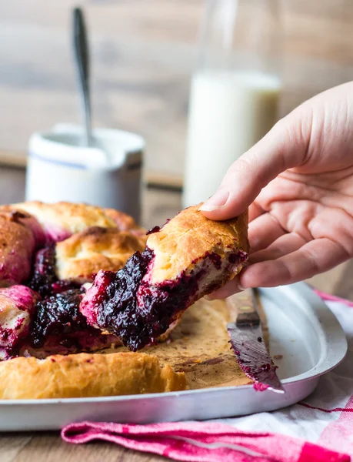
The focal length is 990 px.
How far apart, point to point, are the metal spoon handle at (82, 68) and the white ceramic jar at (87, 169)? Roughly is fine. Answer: 10 centimeters
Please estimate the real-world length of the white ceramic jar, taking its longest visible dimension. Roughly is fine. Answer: 9 centimeters
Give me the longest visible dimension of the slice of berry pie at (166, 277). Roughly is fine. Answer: 9 centimeters
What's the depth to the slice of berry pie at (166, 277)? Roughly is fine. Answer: 47 centimeters
